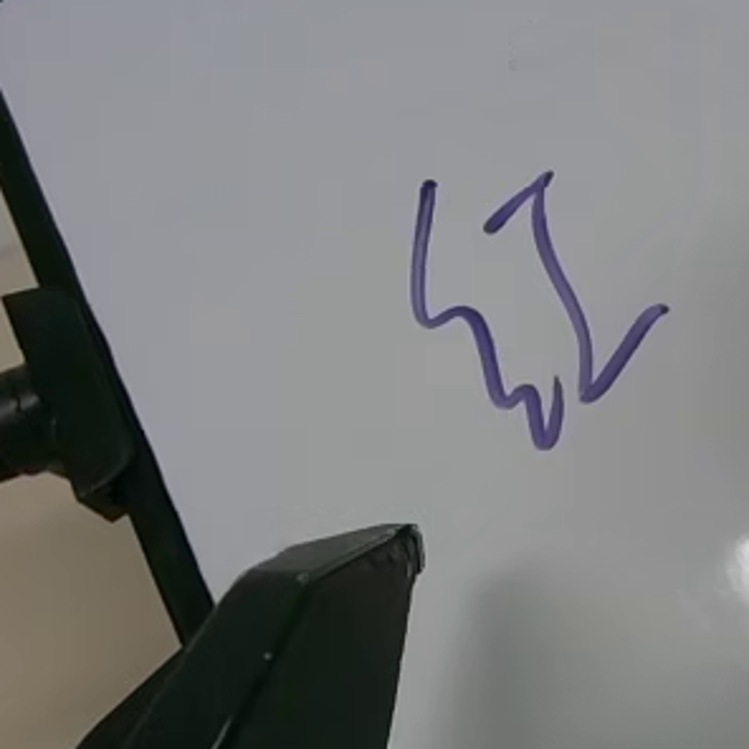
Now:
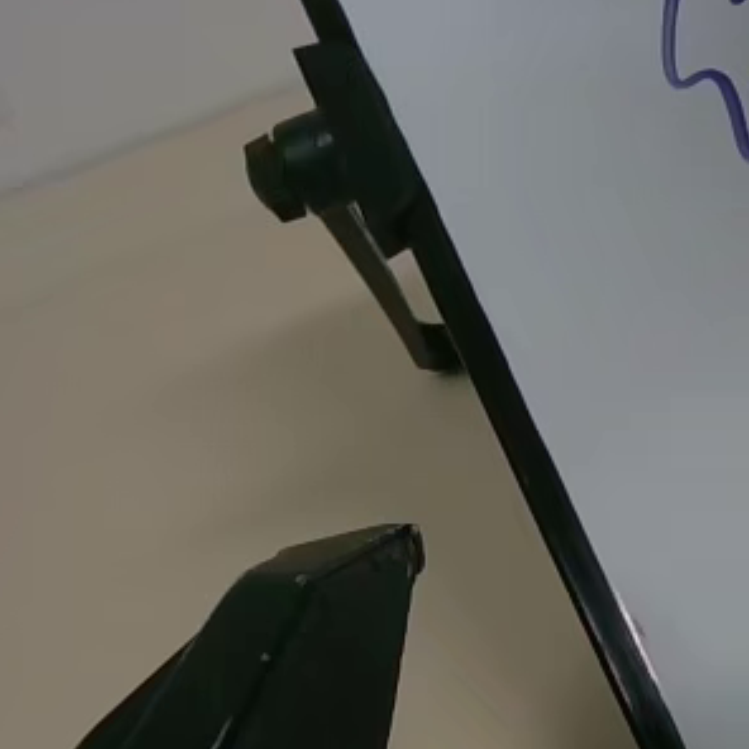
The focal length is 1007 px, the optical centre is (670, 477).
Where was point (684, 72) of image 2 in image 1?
[433, 309]
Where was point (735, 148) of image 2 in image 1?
[485, 393]
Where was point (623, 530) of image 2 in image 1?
out of view
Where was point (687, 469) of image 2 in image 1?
out of view
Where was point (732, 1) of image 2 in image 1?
[486, 230]
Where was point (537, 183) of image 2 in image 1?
[272, 439]
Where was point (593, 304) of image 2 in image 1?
hidden
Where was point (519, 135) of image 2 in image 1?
[254, 385]
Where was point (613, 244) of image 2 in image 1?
[352, 506]
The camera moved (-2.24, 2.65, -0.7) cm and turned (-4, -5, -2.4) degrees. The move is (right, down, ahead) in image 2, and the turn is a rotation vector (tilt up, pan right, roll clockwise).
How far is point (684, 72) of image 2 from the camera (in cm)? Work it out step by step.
Match in image 1: (433, 309)
Lens distortion: small
With the camera's turn undone = (433, 309) rotated by (4, 5, 2.4) degrees = (530, 231)
Shift in y = 231 − 72 = 159 px
Pixels from centre = 231 − 477 = -246 px
Depth = (focal length × move down − pixels from centre × move ahead) / shift = (1007 × 2.65 − (-246) × (-0.7)) / 159 = (2668.55 − 172.2) / 159 = 2496.35 / 159 = 15.7 cm
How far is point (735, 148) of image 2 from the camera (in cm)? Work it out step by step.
Match in image 1: (485, 393)
Lens distortion: small
With the camera's turn undone = (485, 393) rotated by (4, 5, 2.4) degrees = (579, 317)
Shift in y = 317 − 148 = 169 px
Pixels from centre = 317 − 477 = -160 px
Depth = (focal length × move down − pixels from centre × move ahead) / shift = (1007 × 2.65 − (-160) × (-0.7)) / 169 = (2668.55 − 112) / 169 = 2556.55 / 169 = 15.1 cm
